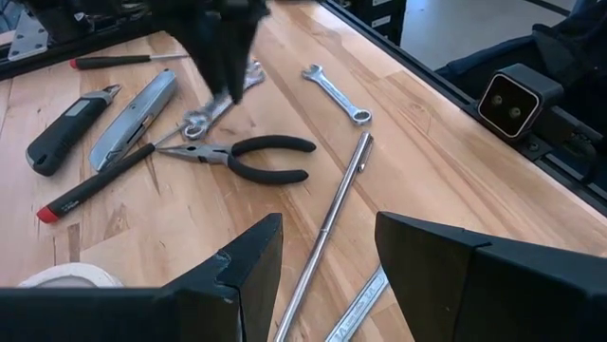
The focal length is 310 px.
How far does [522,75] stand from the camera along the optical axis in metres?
0.242

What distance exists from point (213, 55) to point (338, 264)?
0.602 feet

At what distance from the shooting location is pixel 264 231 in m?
0.087

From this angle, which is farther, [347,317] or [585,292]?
[347,317]

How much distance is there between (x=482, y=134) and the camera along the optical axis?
27.9cm

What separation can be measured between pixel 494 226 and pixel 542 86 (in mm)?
113

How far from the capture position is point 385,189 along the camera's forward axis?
0.253 m

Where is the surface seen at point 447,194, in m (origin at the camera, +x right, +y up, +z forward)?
(0.112, -0.016, 0.244)

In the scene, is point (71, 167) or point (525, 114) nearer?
point (525, 114)

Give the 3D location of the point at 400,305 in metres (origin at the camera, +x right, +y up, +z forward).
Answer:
(0.028, -0.039, 0.090)

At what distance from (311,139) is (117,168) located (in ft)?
0.616

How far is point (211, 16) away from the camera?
0.219 metres

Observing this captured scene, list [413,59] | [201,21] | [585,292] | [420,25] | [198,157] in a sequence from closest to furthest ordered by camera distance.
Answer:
[585,292], [201,21], [198,157], [413,59], [420,25]

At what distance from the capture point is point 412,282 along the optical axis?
0.272 ft

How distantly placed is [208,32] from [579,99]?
1.420 ft

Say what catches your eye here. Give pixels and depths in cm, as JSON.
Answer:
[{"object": "pliers", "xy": [237, 161], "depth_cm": 27.8}]

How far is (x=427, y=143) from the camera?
0.914ft

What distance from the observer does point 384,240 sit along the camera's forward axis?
103 mm
